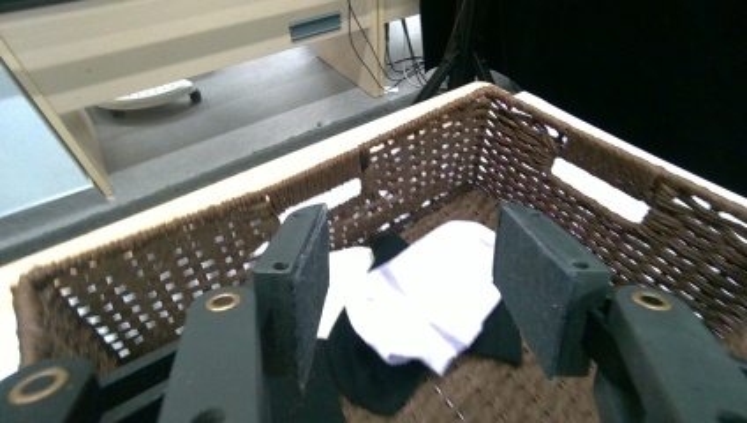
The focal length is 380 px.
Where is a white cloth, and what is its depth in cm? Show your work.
Position in the image: (421, 304)
Opposite edges: (404, 251), (466, 345)
Span in pixels = √((466 − 404)² + (345 − 251)²) = 113 px
True span ≈ 8.1 cm
Depth = focal length × true span ÷ span in pixels = 380 × 8.1 ÷ 113 = 27.2 cm
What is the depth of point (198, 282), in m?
0.286
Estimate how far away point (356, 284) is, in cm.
29.9
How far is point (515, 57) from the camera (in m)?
1.450
